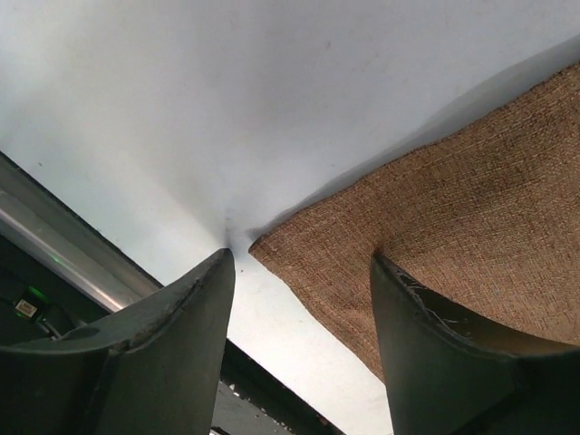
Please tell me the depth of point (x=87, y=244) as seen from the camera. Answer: Approximately 6.3 in.
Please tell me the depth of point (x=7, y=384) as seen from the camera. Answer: Approximately 1.7 in.
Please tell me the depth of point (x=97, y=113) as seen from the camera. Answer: Approximately 4.7 in.
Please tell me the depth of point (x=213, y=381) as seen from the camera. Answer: Approximately 4.9 in.
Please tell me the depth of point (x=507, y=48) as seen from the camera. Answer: Approximately 3.9 in.
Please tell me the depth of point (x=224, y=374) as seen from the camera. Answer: Approximately 8.3 in.
